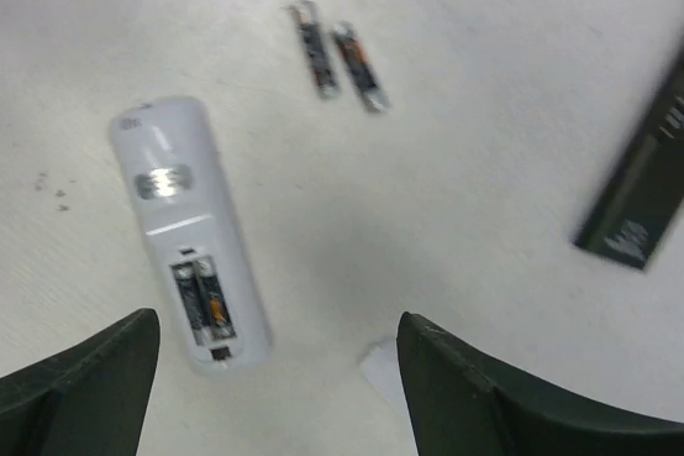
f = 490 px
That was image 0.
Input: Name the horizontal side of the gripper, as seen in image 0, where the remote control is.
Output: left
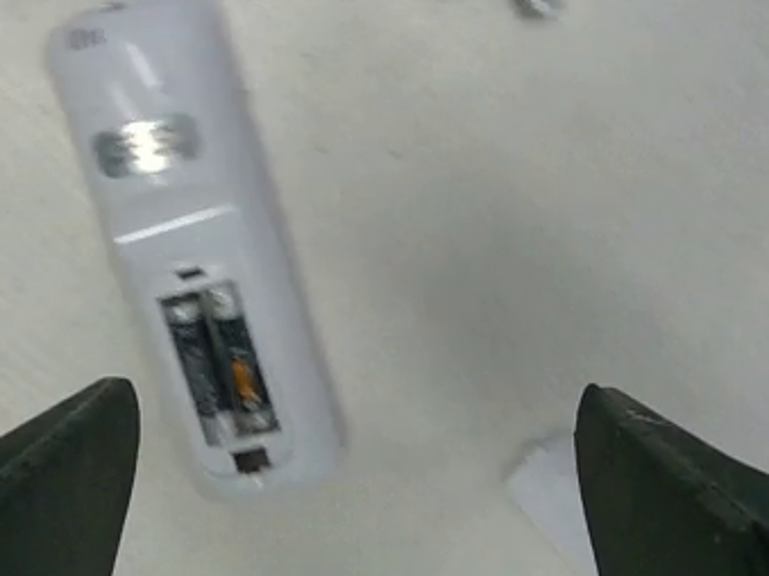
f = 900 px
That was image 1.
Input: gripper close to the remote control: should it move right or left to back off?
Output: right
